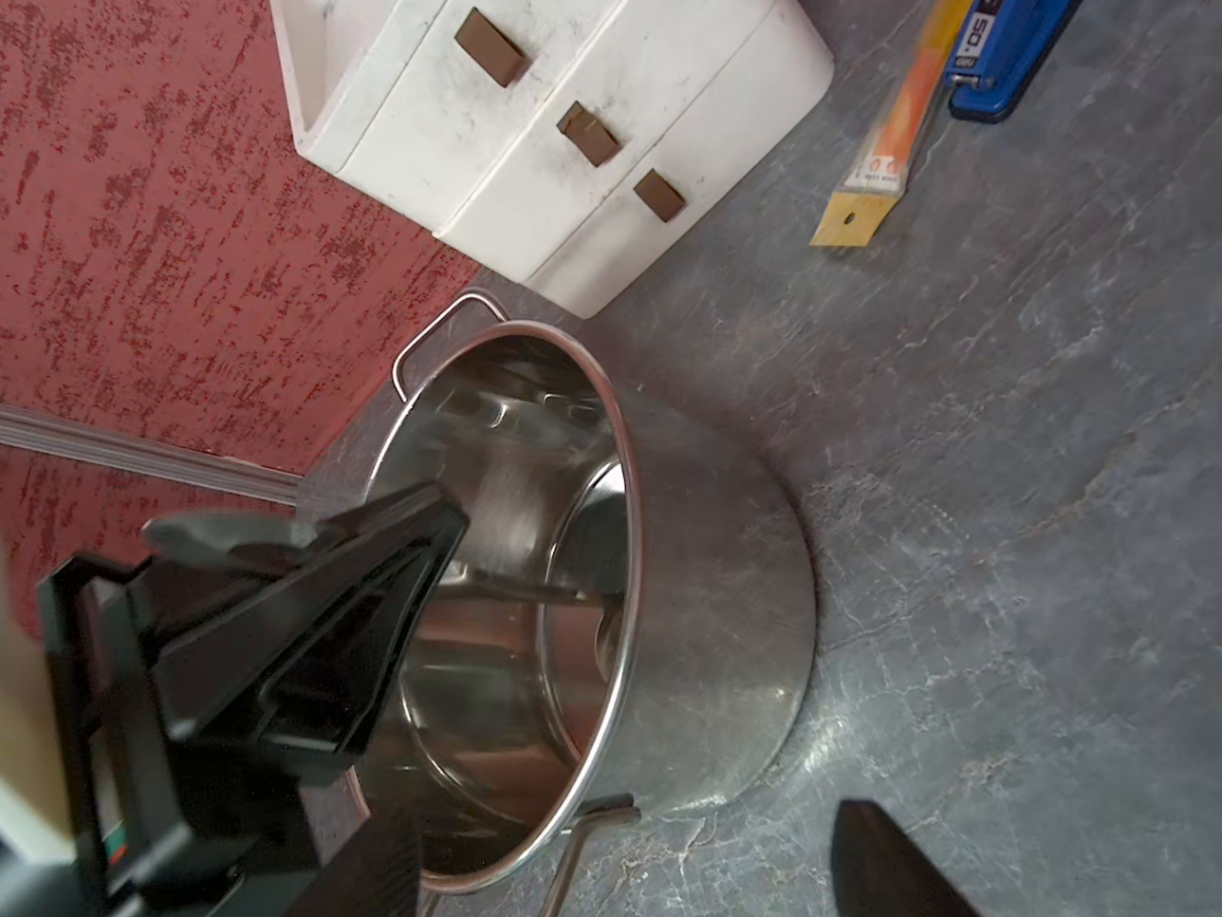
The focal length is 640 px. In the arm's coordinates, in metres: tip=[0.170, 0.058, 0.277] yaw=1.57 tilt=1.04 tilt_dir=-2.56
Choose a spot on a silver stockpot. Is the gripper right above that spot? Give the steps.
Silver stockpot: at (701, 612)
Where the gripper would land: (1045, 768)
Gap right in the picture ≈ -0.092 m
Gap up in the picture ≈ 0.059 m
Picture right, in the arm's axes = (cos(yaw), sin(yaw)) = (cos(1.57), sin(1.57)) = (0.001, 1.000)
Picture up, in the arm's axes = (-sin(yaw), cos(yaw)) = (-1.000, 0.001)
Move = gap right · picture right + gap up · picture up = -0.092 · (0.001, 1.000) + 0.059 · (-1.000, 0.001) = (-0.059, -0.092) m
Target = tip + move = (0.170, 0.058) + (-0.059, -0.092) = (0.111, -0.034) m
Distance to move = √((-0.059)² + (-0.092)²) = 0.109 m
Lined up (within 0.02 m)? 0.109 ≥ 0.02, so no
